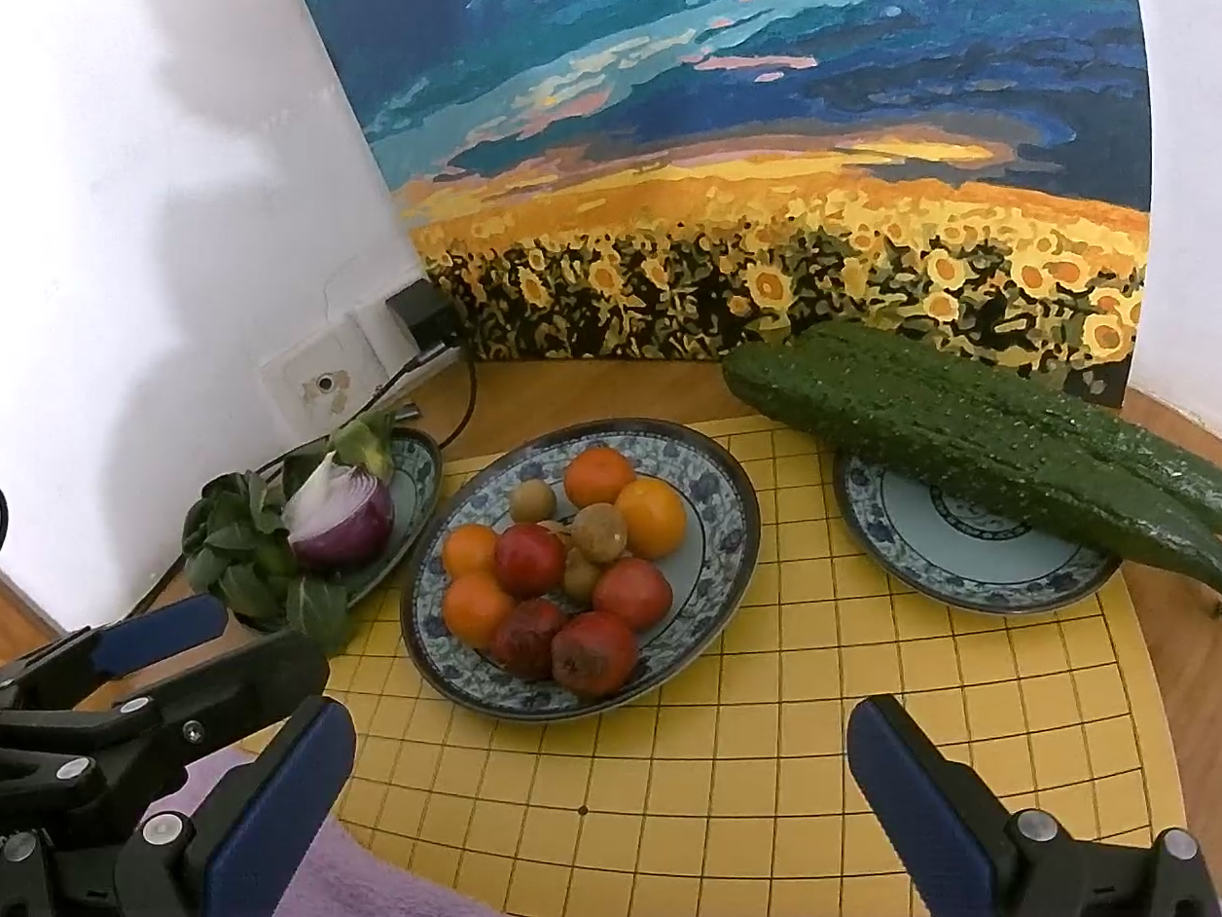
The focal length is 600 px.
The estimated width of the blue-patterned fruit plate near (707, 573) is 17.4 centimetres.
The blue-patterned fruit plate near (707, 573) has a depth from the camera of 25.6 centimetres.
